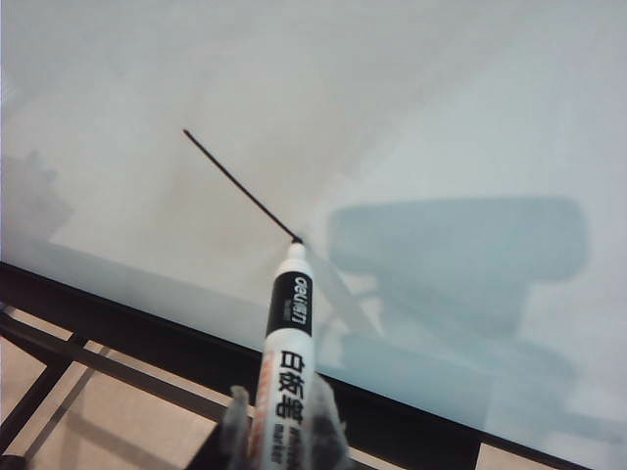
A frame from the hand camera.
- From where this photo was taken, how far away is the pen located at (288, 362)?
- roughly 11.0 centimeters
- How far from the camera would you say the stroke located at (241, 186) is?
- roughly 17.1 centimeters
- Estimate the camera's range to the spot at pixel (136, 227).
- roughly 24.8 centimeters
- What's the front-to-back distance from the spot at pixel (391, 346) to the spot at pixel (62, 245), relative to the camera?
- roughly 11.0 centimeters
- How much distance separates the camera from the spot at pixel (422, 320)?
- roughly 19.3 centimeters
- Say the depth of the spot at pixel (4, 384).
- roughly 136.2 centimeters
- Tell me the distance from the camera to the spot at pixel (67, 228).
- roughly 30.0 centimeters
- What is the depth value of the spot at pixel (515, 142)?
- roughly 10.8 centimeters
